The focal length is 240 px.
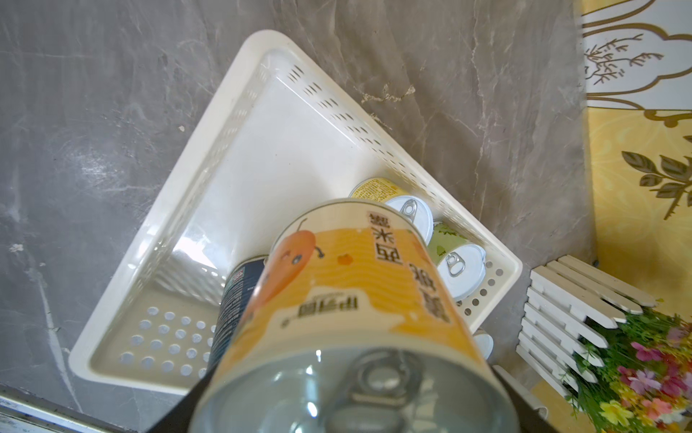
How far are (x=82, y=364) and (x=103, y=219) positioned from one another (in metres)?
0.11

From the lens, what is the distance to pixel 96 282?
22.8cm

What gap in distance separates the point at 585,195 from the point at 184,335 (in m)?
0.61

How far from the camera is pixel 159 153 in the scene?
20.8 cm

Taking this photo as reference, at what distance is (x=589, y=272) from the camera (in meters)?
0.41

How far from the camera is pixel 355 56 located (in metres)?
0.23

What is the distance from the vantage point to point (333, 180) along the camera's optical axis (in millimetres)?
262

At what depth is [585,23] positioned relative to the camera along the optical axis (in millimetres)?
302

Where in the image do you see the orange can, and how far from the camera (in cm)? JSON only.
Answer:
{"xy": [348, 293], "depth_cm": 6.4}

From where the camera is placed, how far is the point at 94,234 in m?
0.21

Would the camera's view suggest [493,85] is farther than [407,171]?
Yes

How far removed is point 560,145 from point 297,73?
39.5 centimetres

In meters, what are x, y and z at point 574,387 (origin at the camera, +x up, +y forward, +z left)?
(-0.279, 0.403, -0.379)

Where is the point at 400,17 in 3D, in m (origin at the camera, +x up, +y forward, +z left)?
(0.172, 0.230, -0.050)

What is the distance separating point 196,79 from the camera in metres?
0.20

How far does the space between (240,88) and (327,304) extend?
0.442 ft

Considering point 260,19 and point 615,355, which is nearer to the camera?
point 260,19

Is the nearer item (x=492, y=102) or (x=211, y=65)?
(x=211, y=65)
